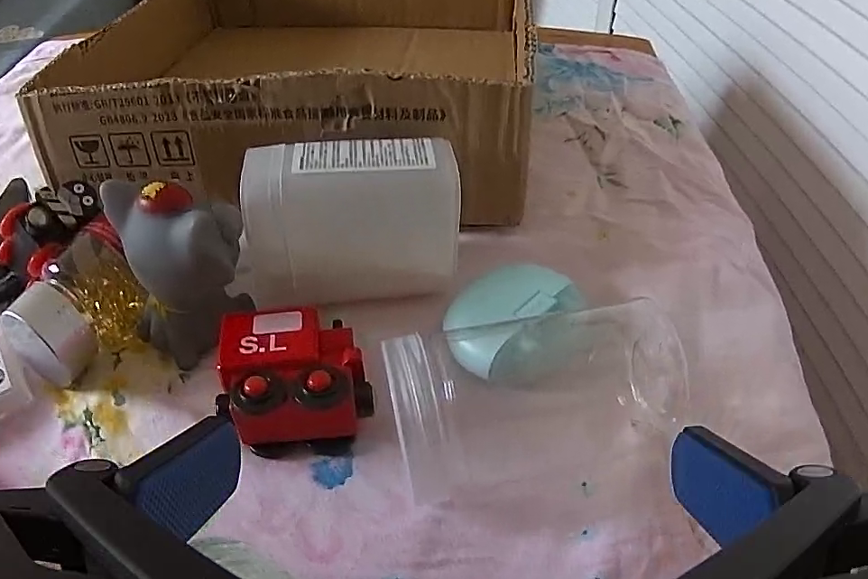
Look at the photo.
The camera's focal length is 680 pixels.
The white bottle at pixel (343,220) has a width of 82 mm.
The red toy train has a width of 49 mm.
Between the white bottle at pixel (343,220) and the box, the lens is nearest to the white bottle.
